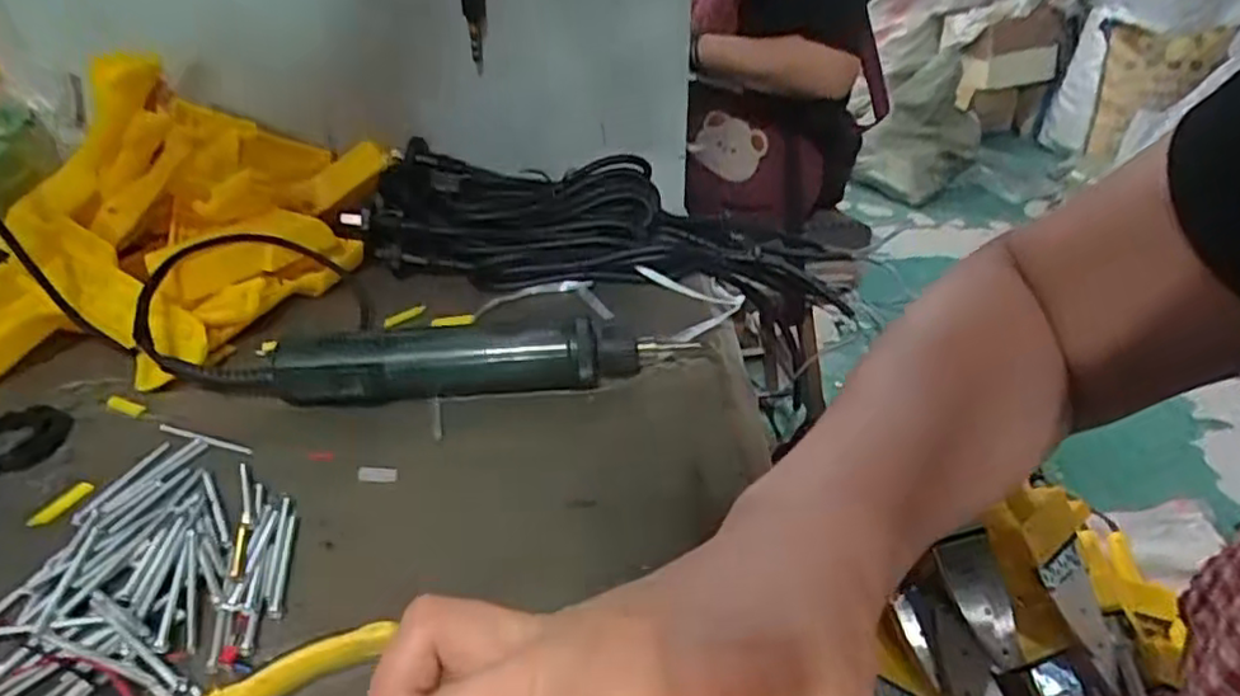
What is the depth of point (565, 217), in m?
0.59
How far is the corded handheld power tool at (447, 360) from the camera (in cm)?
46.6
